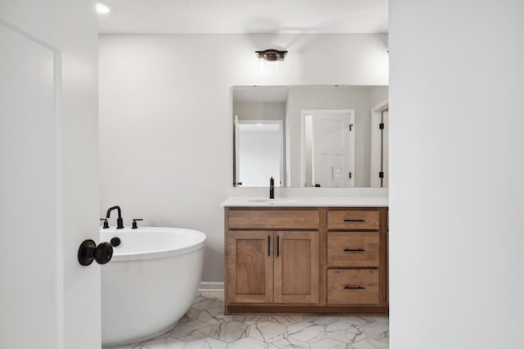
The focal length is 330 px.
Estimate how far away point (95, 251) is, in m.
0.813
